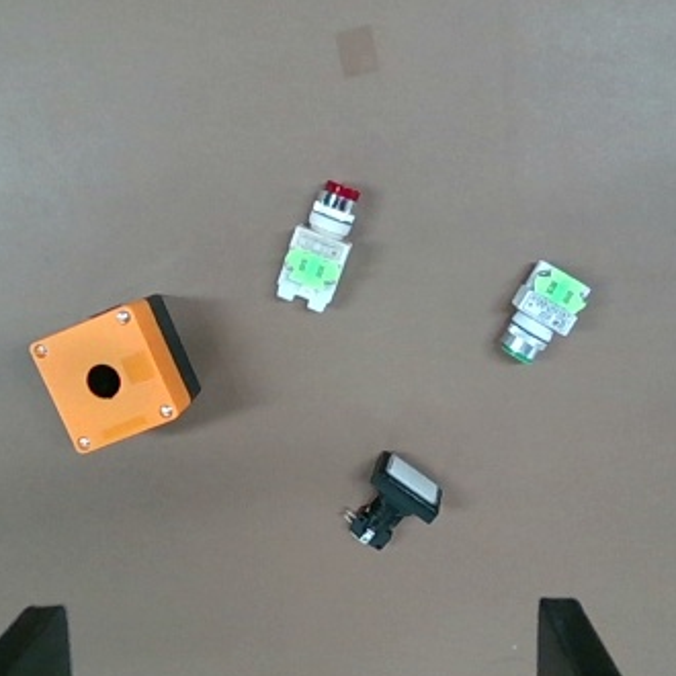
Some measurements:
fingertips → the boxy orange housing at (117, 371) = 354 mm
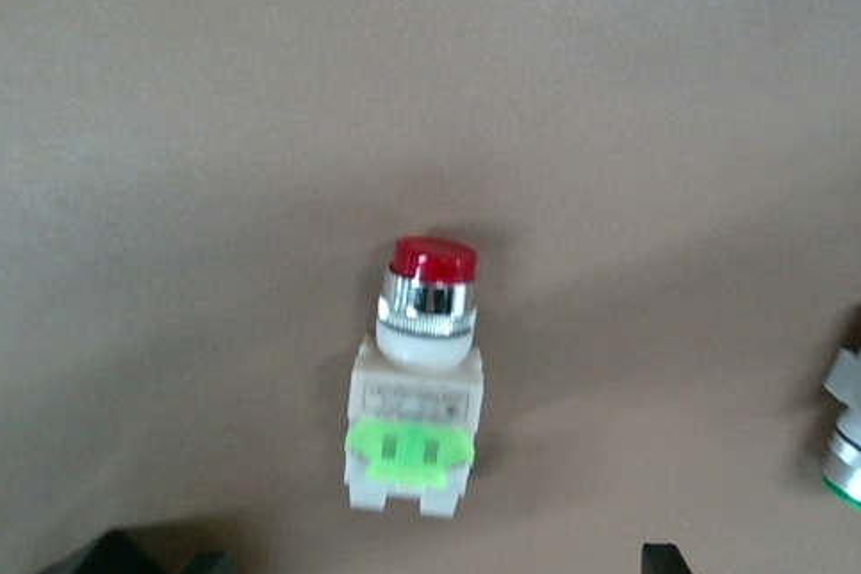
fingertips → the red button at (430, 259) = 76 mm
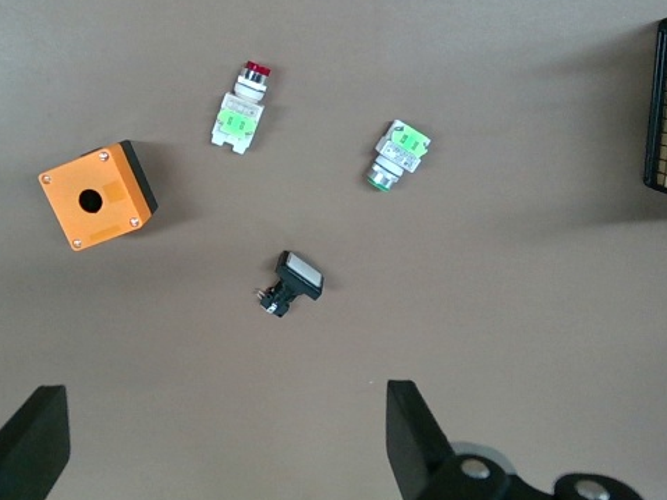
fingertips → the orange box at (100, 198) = 363 mm
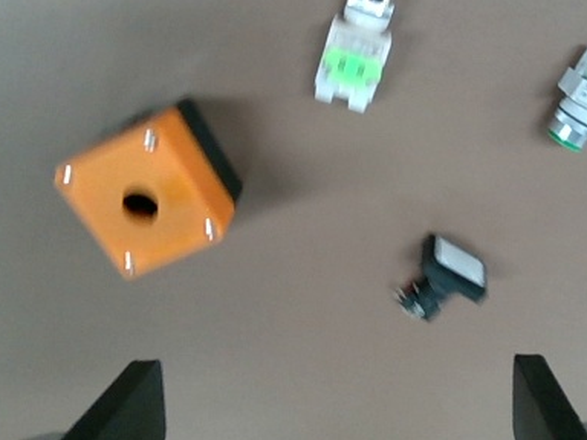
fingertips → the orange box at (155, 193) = 215 mm
